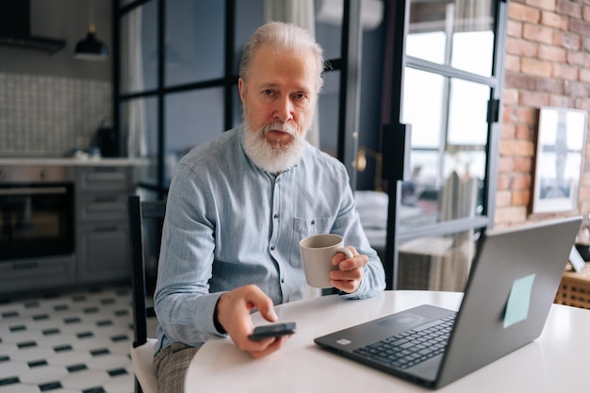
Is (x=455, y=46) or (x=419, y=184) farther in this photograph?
(x=419, y=184)

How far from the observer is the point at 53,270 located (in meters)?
3.81

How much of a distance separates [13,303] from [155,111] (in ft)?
5.40

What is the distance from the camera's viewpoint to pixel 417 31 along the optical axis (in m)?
2.18

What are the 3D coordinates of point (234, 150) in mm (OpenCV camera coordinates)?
(-160, -121, 1408)

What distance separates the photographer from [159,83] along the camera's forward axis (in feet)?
12.5

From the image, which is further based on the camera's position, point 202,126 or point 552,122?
point 202,126

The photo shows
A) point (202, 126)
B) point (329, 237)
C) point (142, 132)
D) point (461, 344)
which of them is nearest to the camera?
point (461, 344)

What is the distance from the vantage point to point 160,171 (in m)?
3.84

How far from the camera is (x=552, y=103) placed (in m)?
2.72

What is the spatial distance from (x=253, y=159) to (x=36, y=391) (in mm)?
1753

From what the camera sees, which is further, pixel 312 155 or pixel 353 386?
pixel 312 155

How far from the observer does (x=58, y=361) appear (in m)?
2.74

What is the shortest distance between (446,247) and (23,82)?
3.61 meters

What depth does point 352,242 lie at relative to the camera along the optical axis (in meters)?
1.51

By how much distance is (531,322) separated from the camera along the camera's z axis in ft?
3.20

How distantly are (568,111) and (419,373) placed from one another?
2374 millimetres

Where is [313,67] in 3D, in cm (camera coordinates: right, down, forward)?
(5, -33, 136)

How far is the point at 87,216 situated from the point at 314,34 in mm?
2333

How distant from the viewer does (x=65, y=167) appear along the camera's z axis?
3797mm

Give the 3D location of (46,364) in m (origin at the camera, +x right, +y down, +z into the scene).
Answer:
(-1.25, 0.84, 2.70)

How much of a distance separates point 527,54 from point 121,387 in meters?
2.48

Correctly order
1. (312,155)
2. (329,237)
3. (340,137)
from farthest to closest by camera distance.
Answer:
(340,137)
(312,155)
(329,237)
